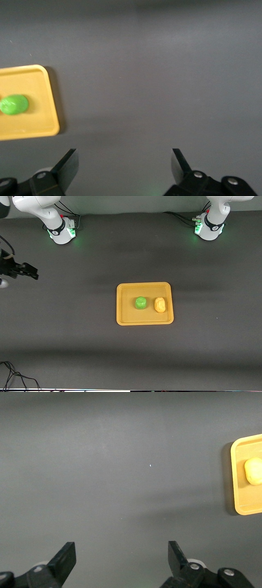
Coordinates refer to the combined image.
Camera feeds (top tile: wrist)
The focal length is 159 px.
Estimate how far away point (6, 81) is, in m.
0.58
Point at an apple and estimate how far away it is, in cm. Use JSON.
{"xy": [14, 104], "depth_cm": 53.7}
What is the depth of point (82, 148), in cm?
62.7
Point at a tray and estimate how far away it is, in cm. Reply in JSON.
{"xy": [41, 123], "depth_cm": 61.2}
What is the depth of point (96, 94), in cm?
58.1
